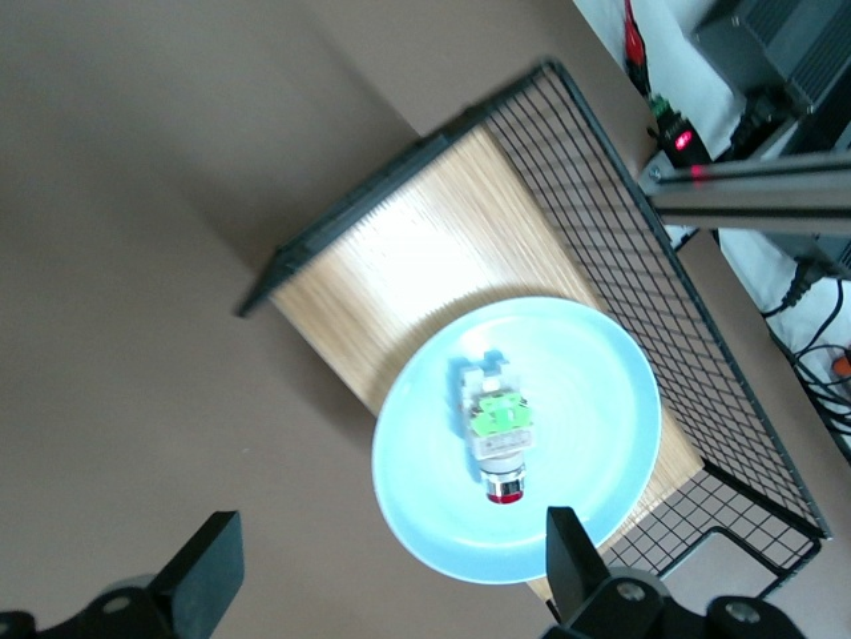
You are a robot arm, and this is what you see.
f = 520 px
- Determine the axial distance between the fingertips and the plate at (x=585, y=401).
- 17.0cm
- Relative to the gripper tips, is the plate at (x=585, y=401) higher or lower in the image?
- higher
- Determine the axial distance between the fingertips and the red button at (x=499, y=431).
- 12.7cm
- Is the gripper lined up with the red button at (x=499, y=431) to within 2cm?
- no
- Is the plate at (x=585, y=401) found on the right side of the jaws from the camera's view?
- yes
